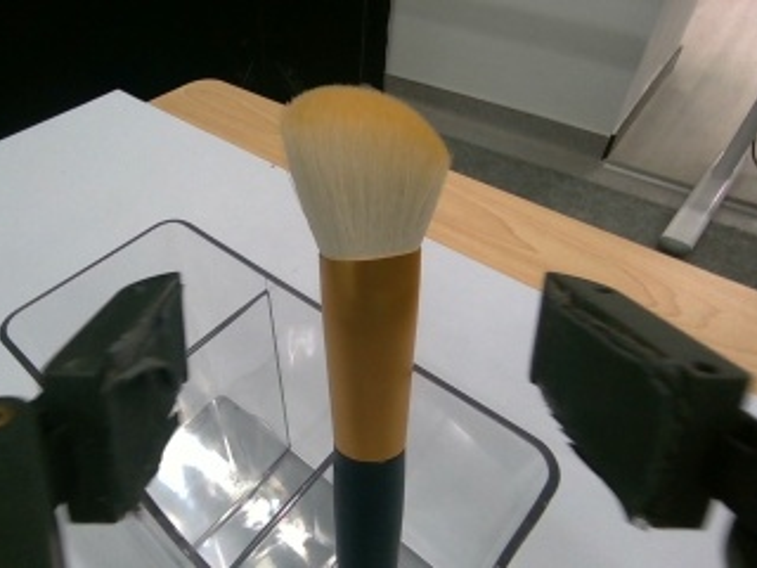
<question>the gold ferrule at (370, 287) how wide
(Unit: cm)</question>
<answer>1.8 centimetres</answer>
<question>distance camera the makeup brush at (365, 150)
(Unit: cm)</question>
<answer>8.9 centimetres</answer>
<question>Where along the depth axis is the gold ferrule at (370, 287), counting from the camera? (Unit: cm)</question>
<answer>10.0 centimetres</answer>
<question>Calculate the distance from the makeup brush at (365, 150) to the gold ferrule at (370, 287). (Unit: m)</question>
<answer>0.027 metres</answer>
